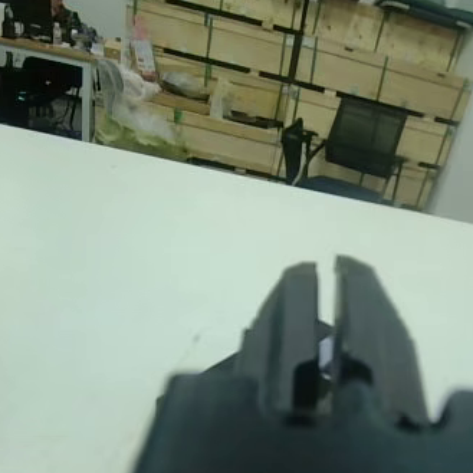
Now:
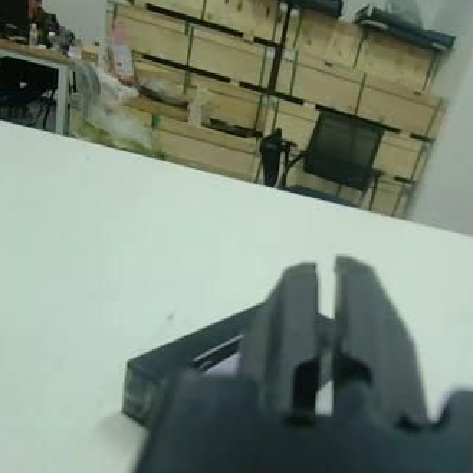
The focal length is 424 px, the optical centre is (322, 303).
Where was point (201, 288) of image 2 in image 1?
[225, 303]
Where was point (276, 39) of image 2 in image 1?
[295, 26]
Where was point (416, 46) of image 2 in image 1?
[439, 26]
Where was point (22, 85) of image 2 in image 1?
[47, 83]
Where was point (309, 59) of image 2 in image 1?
[329, 45]
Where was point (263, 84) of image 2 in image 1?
[283, 72]
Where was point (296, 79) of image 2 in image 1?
[317, 66]
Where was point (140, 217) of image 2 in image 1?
[163, 228]
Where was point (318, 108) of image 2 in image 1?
[339, 95]
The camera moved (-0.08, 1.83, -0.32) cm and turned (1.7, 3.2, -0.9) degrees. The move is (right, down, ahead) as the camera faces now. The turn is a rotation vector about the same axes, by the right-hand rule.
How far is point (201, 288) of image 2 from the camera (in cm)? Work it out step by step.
Match in image 1: (225, 303)
Lens distortion: small
Without the rotation = (225, 303) rotated by (-1.7, -3.2, 0.9) degrees = (200, 314)
Parallax in y = 314 - 288 = 26 px
Pixels from centre = 314 - 303 = 11 px
Depth = (focal length × move down - pixels from centre × move ahead) / parallax = (424 × 1.83 - 11 × (-0.32)) / 26 = (775.92 - (-3.52)) / 26 = 779.44 / 26 = 30.0 cm
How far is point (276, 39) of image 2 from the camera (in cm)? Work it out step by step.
Match in image 1: (295, 26)
Lens distortion: small
Without the rotation = (295, 26) rotated by (-1.7, -3.2, 0.9) degrees = (276, 42)
Parallax in y = 42 - 39 = 3 px, too small to triangulate
Depth ≈ 285.1 cm
